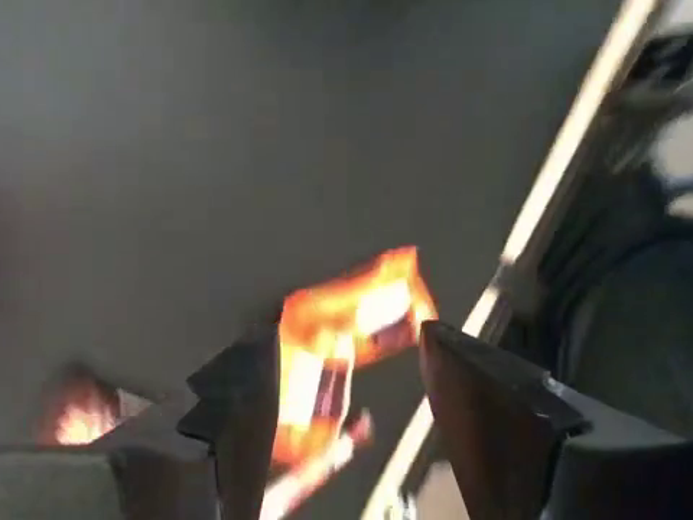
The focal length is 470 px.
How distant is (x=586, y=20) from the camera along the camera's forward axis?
12.14 inches

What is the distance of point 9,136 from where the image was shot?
17.5 cm

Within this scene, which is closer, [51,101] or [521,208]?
[51,101]

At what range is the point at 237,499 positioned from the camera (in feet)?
0.226

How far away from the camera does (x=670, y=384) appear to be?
25.34 inches

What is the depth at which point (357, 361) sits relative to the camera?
25.8cm

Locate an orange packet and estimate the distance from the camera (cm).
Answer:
(344, 340), 23.8 cm

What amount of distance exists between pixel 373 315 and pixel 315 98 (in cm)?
11.5

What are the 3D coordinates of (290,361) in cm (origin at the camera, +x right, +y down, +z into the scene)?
(-2.7, 4.8, 22.0)

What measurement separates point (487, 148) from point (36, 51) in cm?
23.7

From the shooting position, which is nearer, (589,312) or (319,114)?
(319,114)

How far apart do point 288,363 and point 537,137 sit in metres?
0.214

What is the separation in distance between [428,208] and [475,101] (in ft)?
0.223

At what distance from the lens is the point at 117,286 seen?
0.669ft

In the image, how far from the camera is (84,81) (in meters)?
0.184

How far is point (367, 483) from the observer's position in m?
0.293

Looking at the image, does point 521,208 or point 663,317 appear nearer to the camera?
point 521,208

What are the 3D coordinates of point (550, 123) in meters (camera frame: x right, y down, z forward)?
(0.129, -0.087, 0.311)
